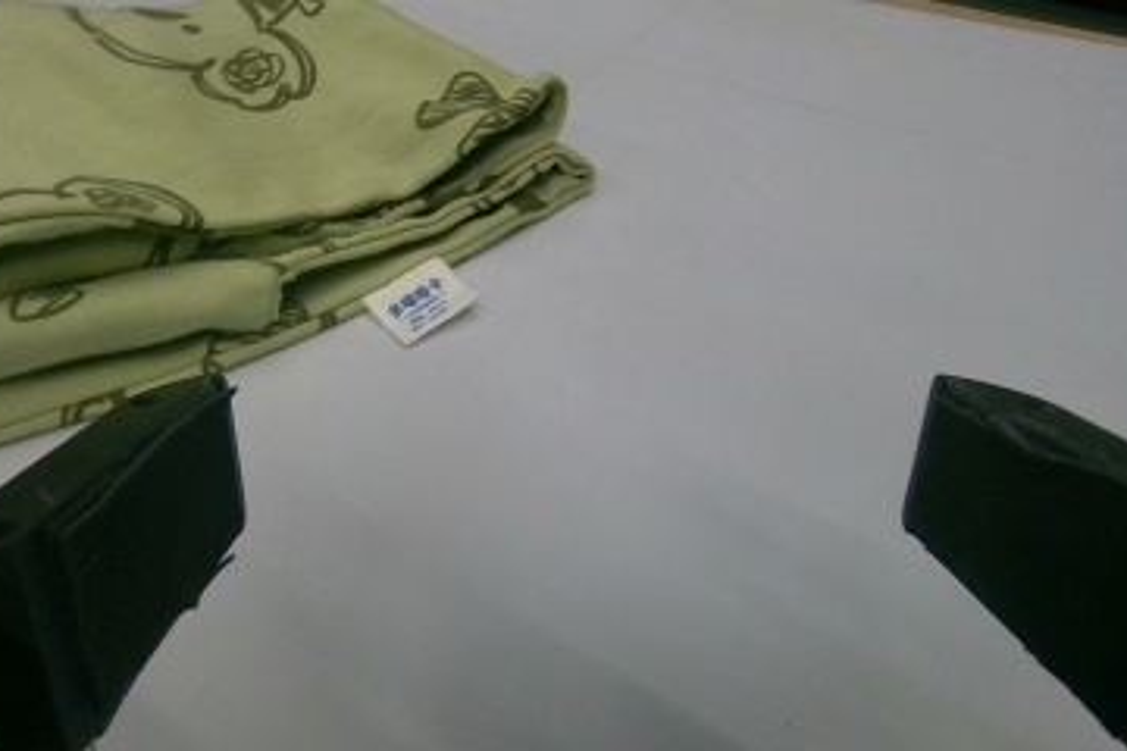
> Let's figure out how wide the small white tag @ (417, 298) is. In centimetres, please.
Around 2.7 cm.
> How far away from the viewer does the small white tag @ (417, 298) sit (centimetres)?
Around 19.0 cm.
